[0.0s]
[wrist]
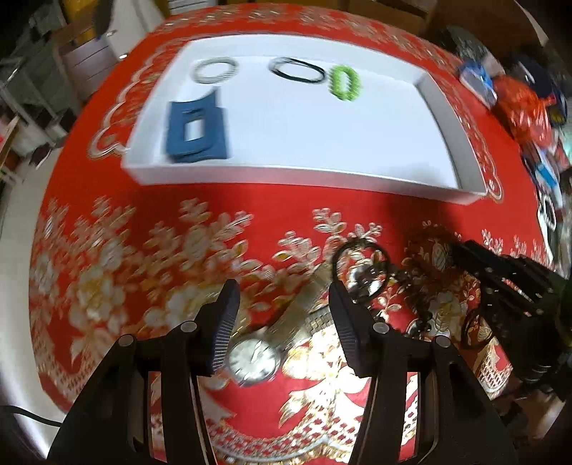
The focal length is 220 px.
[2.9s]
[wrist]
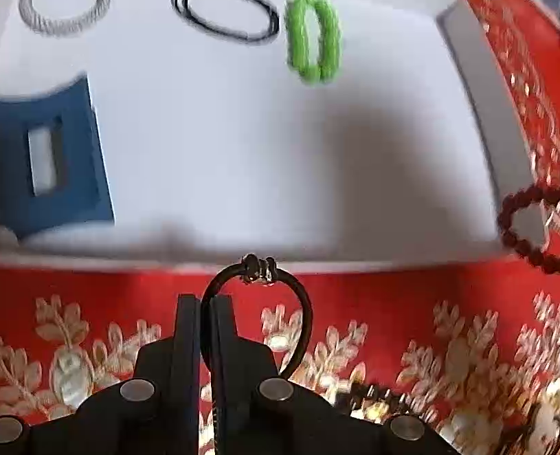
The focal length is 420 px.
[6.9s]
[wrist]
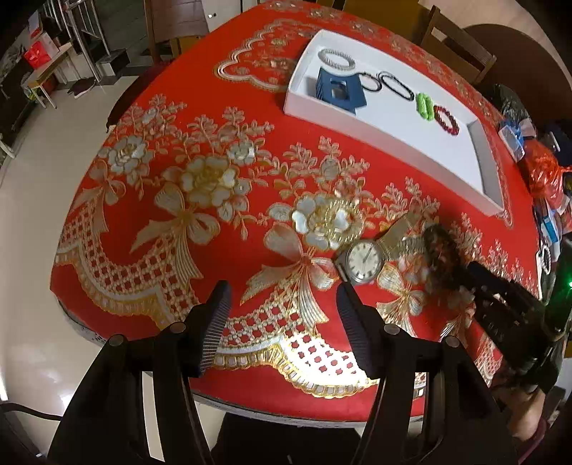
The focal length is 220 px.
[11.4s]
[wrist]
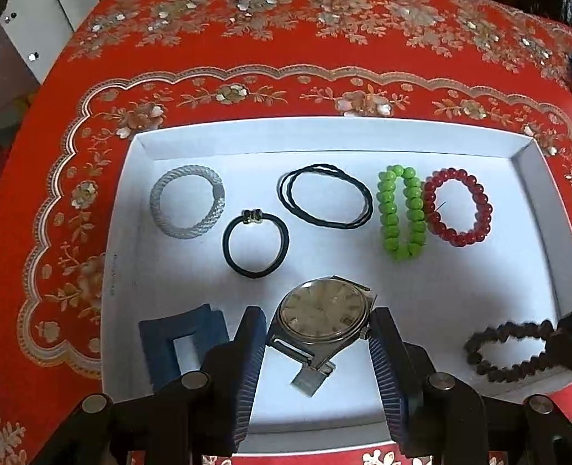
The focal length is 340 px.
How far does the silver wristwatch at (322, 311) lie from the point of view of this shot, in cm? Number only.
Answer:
12.2
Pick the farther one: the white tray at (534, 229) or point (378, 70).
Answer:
point (378, 70)
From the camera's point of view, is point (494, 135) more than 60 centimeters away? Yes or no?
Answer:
No
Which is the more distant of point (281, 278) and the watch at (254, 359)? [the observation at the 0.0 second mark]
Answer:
point (281, 278)
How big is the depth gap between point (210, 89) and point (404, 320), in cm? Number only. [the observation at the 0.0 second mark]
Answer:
4.6
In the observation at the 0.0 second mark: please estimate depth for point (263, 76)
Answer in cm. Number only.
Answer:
20.3
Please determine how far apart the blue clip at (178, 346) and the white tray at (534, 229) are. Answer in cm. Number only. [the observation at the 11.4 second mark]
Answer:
29.4
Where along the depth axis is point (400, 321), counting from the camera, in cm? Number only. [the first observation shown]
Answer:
14.8
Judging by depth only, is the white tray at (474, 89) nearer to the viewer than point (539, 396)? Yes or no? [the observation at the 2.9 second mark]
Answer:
No
